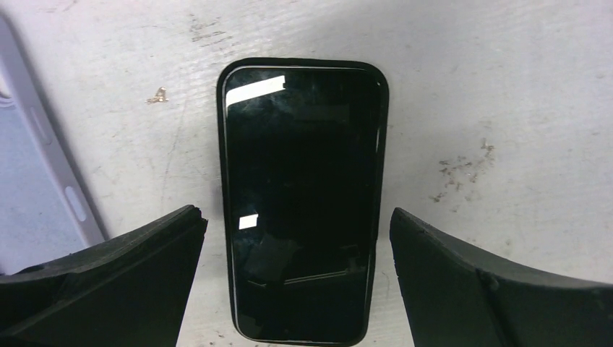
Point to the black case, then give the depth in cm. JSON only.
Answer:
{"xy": [221, 159], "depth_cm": 14.6}

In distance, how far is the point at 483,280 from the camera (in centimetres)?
6.9

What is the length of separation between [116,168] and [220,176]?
55mm

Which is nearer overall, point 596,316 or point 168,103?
point 596,316

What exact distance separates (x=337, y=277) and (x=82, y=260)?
0.11 metres

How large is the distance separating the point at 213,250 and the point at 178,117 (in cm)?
7.5

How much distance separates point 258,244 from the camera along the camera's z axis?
6.23 inches

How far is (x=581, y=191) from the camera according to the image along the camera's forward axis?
152mm

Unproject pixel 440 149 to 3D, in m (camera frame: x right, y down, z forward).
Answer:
(0.065, -0.013, 0.150)

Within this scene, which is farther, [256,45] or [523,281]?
[256,45]

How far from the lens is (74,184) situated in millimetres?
164

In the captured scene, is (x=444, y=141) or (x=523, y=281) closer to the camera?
(x=523, y=281)

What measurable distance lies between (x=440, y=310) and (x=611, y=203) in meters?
0.13

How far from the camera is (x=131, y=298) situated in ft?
0.29

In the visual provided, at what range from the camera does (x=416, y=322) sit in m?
0.11

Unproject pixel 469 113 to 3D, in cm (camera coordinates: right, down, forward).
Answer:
(7.6, -2.9, 14.4)

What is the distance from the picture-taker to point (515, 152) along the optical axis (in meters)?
0.15

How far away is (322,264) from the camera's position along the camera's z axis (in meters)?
0.16
